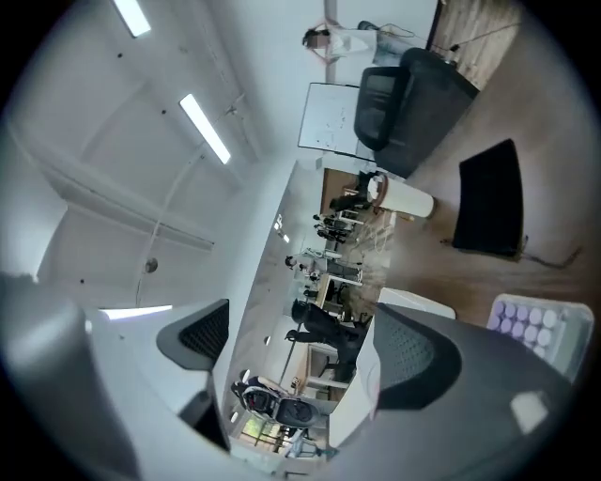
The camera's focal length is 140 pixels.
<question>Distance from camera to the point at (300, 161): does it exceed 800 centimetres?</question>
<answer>No.</answer>
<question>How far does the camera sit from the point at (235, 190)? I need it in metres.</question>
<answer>Around 3.172 metres.</answer>
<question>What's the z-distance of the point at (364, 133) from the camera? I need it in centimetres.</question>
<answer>Roughly 48.7 centimetres from the viewpoint.</answer>
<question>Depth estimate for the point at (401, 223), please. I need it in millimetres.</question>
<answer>About 473 millimetres from the camera.</answer>
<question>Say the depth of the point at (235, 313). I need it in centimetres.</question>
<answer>248.1 centimetres.</answer>
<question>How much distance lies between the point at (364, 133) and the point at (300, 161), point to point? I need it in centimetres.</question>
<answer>~321.9 centimetres</answer>
